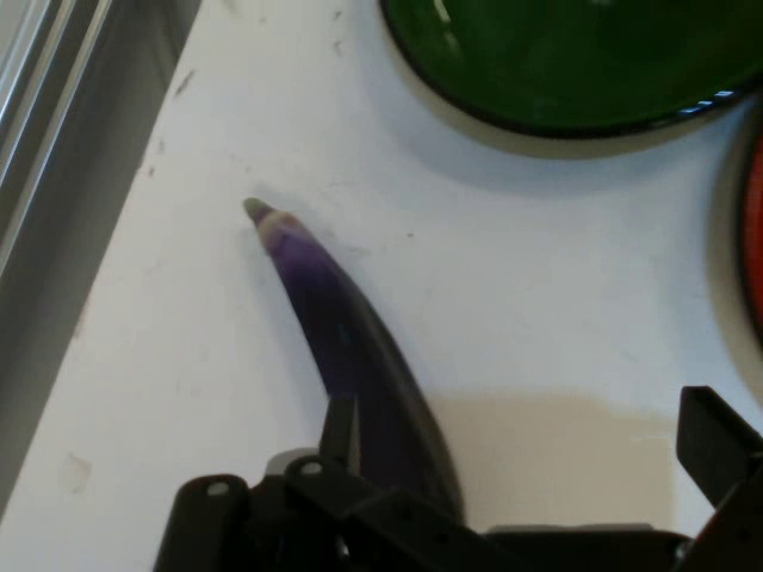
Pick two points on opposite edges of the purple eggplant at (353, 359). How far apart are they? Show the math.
Physical size ≈ 4.0 cm
Edge pixels: (321, 374), (394, 342)
Apparent size = √((394 - 321)² + (374 - 342)²) = 80 px
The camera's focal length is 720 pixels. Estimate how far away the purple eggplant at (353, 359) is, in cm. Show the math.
Depth = focal length · physical size / apparent size = 720 · 4.0 / 80 = 36.0 cm
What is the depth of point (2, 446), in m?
0.538
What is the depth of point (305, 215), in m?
0.394
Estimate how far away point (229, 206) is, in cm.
41.1
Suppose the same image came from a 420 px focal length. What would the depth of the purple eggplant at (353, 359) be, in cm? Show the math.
Depth = focal length · physical size / apparent size = 420 · 4.0 / 80 = 21.0 cm
